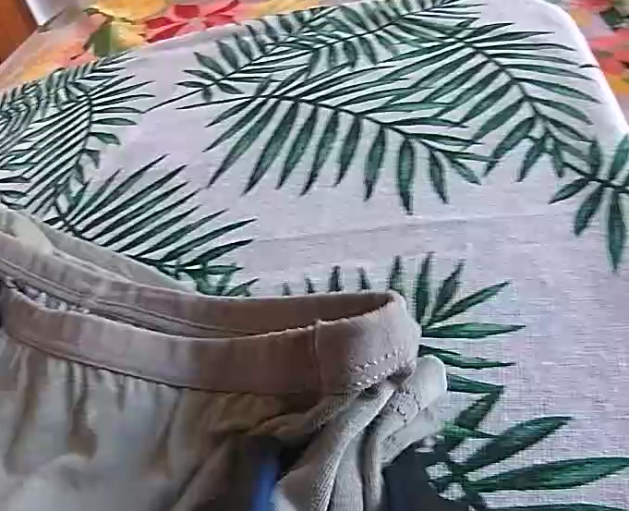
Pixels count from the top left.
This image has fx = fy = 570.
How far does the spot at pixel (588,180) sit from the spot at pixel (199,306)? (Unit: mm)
128 mm
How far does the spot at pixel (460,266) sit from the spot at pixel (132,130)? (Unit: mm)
176 mm
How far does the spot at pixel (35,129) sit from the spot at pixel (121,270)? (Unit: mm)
170 mm
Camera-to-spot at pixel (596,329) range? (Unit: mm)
135 mm
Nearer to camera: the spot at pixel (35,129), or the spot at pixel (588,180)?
The spot at pixel (588,180)
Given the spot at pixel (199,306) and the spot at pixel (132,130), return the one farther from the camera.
The spot at pixel (132,130)
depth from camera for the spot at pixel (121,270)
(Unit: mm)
182 mm
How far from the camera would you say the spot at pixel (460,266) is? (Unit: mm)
160 mm
